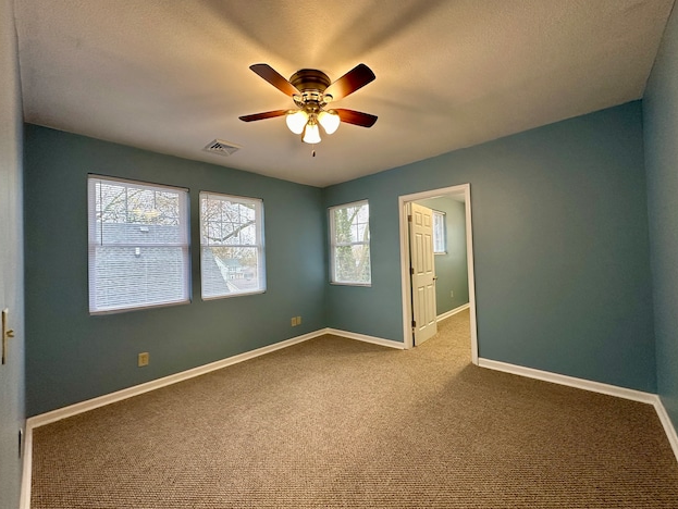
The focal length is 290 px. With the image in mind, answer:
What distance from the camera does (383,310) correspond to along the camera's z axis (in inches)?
163

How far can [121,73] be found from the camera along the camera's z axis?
1838 mm

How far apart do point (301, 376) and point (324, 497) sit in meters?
1.60

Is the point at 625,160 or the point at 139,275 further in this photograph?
the point at 139,275

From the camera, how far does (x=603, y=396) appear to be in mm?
2490

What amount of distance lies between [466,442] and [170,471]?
75.1 inches

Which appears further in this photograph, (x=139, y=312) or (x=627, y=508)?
(x=139, y=312)

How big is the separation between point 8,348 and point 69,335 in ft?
5.95

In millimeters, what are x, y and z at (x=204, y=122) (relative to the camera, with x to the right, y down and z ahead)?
(-1151, -1129, 2508)

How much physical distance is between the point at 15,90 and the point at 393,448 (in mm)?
3047

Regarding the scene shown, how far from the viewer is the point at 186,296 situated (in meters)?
3.32

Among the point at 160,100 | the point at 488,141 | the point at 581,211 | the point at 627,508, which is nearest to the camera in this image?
the point at 627,508

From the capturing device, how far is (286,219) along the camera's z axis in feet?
14.3

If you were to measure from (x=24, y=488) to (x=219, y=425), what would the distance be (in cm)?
103

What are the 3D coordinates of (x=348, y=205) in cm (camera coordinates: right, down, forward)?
(16, -77, 457)

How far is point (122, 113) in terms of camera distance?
231 centimetres

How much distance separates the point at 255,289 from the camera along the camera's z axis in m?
3.98

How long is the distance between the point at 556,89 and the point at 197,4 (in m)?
2.41

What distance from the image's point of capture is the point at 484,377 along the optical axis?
117 inches

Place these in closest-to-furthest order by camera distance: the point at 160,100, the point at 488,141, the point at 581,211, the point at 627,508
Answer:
the point at 627,508
the point at 160,100
the point at 581,211
the point at 488,141

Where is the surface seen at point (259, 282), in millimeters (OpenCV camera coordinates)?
(-1093, 384, 4053)

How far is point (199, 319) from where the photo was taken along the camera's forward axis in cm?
339

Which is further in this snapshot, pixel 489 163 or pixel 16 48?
pixel 489 163
